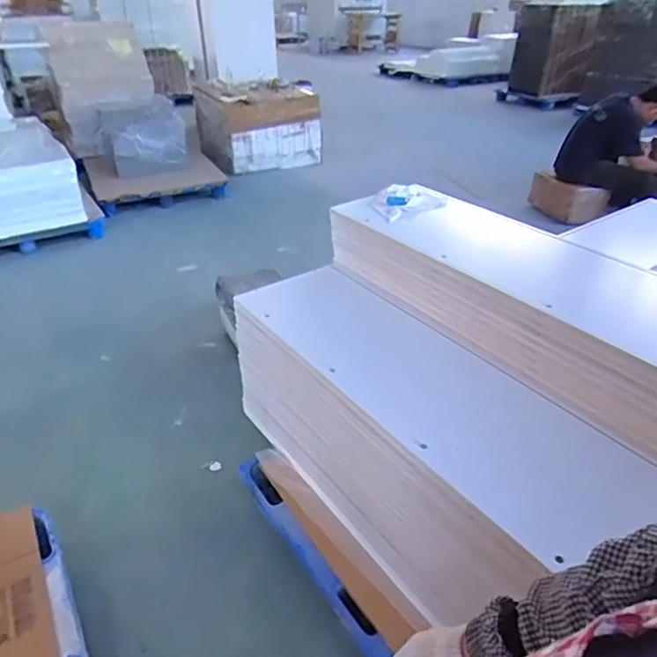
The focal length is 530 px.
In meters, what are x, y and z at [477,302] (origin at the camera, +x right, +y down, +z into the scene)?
(0.392, -0.068, 1.384)

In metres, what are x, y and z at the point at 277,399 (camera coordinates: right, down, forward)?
(-0.161, 0.225, 1.672)

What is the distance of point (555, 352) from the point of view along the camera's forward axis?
1213 millimetres

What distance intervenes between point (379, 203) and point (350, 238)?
15.5 cm

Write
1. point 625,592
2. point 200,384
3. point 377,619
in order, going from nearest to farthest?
1. point 625,592
2. point 377,619
3. point 200,384

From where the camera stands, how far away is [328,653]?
139.5 centimetres

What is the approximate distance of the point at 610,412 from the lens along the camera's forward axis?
114.5 cm

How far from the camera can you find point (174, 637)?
1389mm

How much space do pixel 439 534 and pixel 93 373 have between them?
1.83 metres

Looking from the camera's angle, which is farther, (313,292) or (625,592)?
(313,292)

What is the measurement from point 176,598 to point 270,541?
309 millimetres

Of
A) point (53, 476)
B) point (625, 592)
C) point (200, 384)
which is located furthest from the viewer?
point (200, 384)

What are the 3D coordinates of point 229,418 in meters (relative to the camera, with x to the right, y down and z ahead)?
(-0.423, 0.386, 2.249)

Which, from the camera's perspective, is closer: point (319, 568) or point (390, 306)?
point (319, 568)

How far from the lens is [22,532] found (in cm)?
151.7

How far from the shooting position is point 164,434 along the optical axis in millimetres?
2081

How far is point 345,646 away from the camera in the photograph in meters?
1.40

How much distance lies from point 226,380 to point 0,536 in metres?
1.16

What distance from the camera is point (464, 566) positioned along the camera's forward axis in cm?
107.0

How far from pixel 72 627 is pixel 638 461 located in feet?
4.57

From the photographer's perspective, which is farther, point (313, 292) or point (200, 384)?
point (200, 384)

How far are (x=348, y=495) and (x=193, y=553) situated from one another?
1.705 feet

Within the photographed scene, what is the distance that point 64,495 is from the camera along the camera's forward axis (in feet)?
6.05
